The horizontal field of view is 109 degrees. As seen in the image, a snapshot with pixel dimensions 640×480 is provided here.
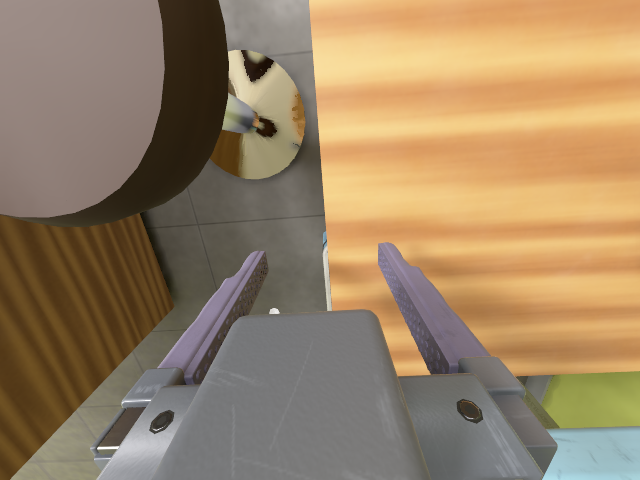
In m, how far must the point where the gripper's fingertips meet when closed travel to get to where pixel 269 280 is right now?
1.04

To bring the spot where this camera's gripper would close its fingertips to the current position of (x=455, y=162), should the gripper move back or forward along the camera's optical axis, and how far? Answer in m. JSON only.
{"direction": "forward", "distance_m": 0.020}

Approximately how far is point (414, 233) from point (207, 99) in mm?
236

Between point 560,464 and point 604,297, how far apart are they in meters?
0.17

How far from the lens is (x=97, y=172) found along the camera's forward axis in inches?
8.47

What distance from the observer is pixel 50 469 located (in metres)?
1.83

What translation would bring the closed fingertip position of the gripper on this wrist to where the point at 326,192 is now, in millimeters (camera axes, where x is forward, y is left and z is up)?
(31, -4, 54)

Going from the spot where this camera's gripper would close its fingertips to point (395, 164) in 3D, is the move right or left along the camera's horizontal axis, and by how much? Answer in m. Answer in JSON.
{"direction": "right", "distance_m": 0.061}

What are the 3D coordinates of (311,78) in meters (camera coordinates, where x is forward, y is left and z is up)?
(0.842, 0.031, 0.593)

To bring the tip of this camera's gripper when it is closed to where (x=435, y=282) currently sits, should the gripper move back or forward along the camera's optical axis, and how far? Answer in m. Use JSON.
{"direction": "forward", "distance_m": 0.062}

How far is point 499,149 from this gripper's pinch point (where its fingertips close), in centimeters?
16.7

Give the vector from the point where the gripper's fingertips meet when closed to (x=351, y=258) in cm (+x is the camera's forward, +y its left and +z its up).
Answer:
(5.3, -2.9, -0.5)

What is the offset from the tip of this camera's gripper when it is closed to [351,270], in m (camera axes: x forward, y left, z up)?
(0.058, -0.030, -0.017)

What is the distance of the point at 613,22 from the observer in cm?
15.4

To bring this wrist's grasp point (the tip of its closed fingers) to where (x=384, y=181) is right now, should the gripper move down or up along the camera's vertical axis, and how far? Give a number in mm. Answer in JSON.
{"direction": "up", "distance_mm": 62}

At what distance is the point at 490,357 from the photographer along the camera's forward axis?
0.07 metres

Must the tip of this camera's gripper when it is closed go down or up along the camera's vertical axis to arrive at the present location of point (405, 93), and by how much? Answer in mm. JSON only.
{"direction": "up", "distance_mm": 122}

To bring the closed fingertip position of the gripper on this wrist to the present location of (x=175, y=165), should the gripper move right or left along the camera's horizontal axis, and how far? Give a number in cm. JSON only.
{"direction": "left", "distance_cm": 14.9}

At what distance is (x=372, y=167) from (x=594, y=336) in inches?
12.30

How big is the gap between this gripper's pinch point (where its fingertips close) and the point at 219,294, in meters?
0.07
